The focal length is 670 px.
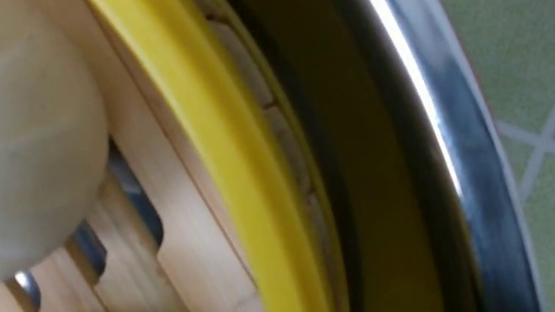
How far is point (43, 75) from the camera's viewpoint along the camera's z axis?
10.5 cm

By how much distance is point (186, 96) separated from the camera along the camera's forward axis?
0.245 ft

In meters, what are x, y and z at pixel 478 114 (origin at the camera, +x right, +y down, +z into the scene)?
(0.028, -0.006, 0.094)

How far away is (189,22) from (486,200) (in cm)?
4.9

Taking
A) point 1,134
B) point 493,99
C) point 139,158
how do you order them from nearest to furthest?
point 1,134, point 139,158, point 493,99

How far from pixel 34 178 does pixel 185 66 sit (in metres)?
0.043

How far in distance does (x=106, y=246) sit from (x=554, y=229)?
4.21 inches

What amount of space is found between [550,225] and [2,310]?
12.6 centimetres

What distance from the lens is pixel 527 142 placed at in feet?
0.537

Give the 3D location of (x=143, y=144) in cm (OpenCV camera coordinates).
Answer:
(-2.4, -0.2, 12.4)

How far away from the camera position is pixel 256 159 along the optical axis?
0.077 metres

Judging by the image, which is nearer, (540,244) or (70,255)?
(70,255)

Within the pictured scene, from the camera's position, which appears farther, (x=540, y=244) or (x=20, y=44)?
(x=540, y=244)

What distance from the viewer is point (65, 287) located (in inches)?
5.19

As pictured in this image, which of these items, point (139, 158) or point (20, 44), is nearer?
point (20, 44)

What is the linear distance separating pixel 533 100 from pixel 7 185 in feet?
0.394

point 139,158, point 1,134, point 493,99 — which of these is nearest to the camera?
point 1,134

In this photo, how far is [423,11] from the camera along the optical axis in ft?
0.301

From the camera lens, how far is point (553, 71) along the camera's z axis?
16.2 centimetres

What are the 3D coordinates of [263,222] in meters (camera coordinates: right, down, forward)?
(-0.002, 0.008, 0.077)

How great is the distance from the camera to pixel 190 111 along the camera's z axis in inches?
2.95

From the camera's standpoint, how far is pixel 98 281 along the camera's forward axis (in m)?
0.132

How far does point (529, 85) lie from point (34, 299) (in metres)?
0.122
